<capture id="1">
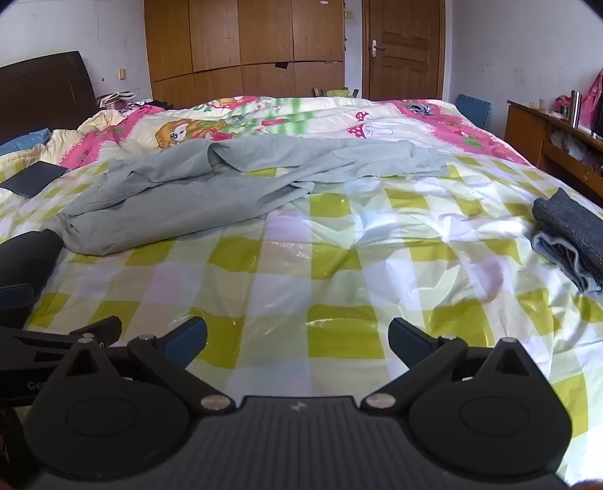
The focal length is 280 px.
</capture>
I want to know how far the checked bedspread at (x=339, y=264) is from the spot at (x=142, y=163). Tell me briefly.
Roughly 36.2 cm.

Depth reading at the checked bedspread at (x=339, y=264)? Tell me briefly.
About 28.7 cm.

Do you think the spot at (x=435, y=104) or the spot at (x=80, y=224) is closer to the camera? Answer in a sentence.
The spot at (x=80, y=224) is closest.

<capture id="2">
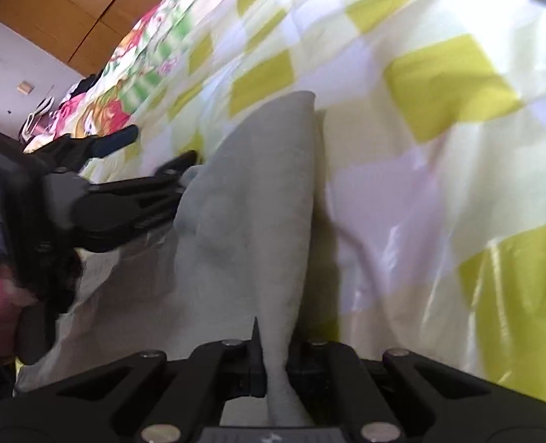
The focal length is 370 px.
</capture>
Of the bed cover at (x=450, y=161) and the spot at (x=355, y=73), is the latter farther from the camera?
yes

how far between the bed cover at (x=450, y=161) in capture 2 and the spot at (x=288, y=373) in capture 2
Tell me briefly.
Roughly 9.2 cm.

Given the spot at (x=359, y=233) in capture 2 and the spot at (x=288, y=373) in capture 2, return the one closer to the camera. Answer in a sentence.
It looks like the spot at (x=288, y=373) in capture 2 is nearer.

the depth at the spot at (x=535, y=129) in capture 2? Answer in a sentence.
That's 10.8 cm.

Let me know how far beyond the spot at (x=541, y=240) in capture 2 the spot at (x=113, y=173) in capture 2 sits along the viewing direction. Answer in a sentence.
My estimate is 38.1 cm.

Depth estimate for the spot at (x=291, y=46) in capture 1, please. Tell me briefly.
Around 175.6 cm.

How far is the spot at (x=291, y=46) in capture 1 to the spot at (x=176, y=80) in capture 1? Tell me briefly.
Somewhere around 98.9 cm.

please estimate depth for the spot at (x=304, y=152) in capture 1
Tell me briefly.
Maybe 51.6 cm.

